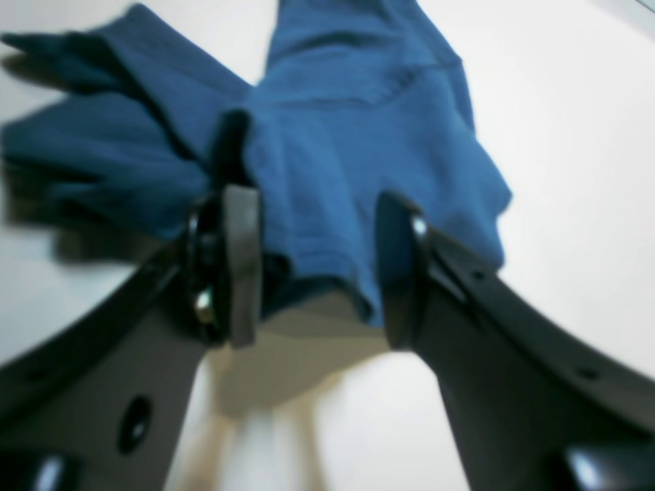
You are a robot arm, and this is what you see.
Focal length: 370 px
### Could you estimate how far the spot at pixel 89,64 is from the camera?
25.4 cm

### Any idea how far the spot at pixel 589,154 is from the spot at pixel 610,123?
5.0 cm

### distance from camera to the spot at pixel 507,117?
30.7 cm

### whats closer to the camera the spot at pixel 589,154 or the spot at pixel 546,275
the spot at pixel 546,275

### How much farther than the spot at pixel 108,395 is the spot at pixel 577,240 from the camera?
20.1 cm

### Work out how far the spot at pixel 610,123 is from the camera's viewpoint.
32.2 cm

